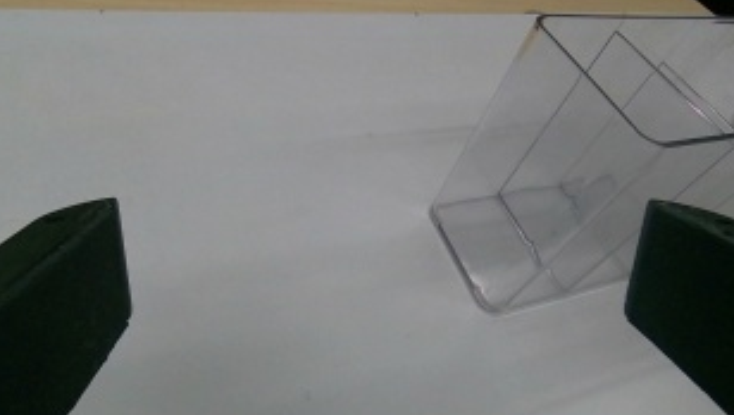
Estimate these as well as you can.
pixel 699,177 range from camera = 17 cm.
camera-to-pixel 141,17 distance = 28 cm.
pixel 327,103 camera range = 28 cm.
farther from viewpoint pixel 363,358 vs pixel 86,409 = Pixel 363,358.
d(pixel 141,17, pixel 249,156) = 12 cm.
pixel 249,156 observed depth = 24 cm.
line length pixel 327,103 to pixel 86,409 = 18 cm.
range to pixel 685,41 = 22 cm.
